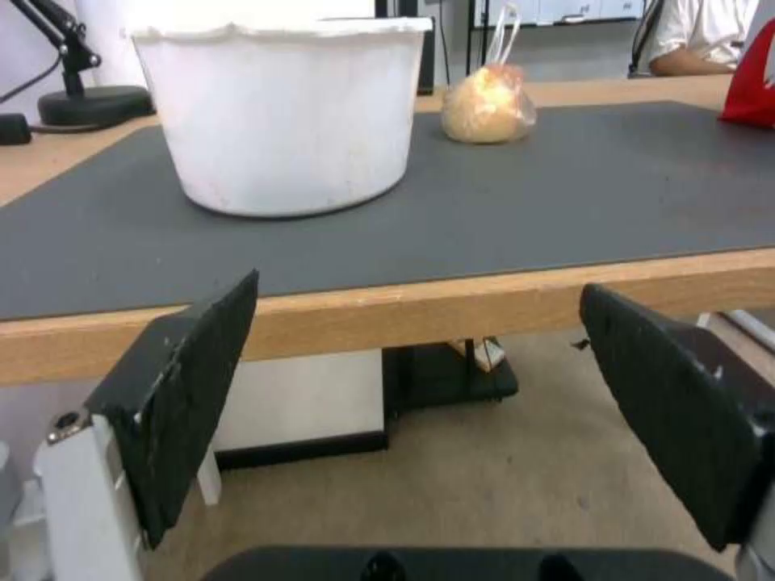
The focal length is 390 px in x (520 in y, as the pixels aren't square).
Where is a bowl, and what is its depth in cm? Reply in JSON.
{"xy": [282, 114], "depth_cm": 25.6}
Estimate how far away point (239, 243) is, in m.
0.273
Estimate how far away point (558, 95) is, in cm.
67.0
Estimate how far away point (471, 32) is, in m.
2.565
